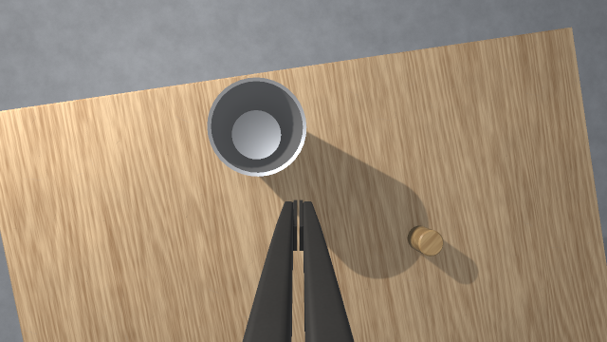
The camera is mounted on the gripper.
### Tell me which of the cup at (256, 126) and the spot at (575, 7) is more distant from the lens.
The spot at (575, 7).

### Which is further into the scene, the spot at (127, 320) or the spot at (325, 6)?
The spot at (325, 6).

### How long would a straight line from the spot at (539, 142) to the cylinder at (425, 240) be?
18.1 cm.

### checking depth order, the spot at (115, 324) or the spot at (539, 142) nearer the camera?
The spot at (115, 324).

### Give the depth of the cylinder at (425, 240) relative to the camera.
38.2 cm.

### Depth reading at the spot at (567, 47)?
43.3 cm.

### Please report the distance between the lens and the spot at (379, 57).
40.4 cm.

